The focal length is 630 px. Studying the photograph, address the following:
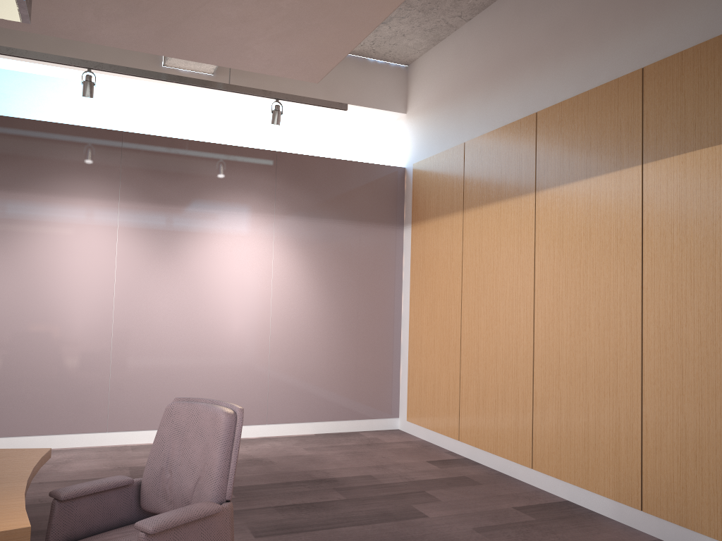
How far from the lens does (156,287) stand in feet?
20.3

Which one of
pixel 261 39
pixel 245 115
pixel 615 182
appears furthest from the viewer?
pixel 245 115

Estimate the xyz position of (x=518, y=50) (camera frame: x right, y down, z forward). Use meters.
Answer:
(1.37, -1.92, 5.46)

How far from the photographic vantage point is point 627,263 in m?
4.21

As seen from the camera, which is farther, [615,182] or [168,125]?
[168,125]

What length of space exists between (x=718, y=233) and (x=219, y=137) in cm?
499

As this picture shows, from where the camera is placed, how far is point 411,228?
23.3ft

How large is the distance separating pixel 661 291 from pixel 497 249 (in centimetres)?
179

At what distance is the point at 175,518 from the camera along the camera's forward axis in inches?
87.2

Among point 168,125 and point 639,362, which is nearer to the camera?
point 639,362

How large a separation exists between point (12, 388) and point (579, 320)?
492cm

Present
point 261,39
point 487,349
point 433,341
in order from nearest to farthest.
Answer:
point 261,39
point 487,349
point 433,341

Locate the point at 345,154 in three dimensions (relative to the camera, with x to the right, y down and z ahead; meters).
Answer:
(-0.18, -1.37, 7.41)

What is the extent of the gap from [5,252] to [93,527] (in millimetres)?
3946

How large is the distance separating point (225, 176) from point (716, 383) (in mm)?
4798

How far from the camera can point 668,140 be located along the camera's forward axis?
156 inches

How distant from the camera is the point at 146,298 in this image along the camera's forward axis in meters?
6.14

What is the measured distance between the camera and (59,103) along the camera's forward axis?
6206 mm

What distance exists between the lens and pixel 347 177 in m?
7.05

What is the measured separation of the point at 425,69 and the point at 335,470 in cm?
441

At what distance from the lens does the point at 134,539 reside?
8.04ft

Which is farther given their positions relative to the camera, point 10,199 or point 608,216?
point 10,199

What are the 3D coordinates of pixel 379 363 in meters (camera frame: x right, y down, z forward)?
(0.21, 1.06, 7.11)
